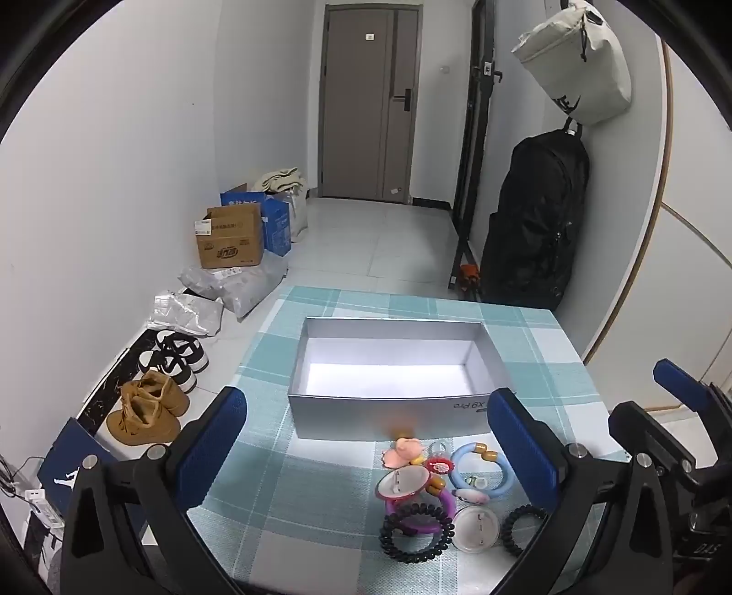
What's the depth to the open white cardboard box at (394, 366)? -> 303 millimeters
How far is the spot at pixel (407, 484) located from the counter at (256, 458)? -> 127 millimeters
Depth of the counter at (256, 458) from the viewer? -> 205 millimeters
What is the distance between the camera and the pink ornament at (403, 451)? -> 204 millimeters
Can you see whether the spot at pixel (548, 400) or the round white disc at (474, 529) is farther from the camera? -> the spot at pixel (548, 400)
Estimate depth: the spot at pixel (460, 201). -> 2063 millimeters
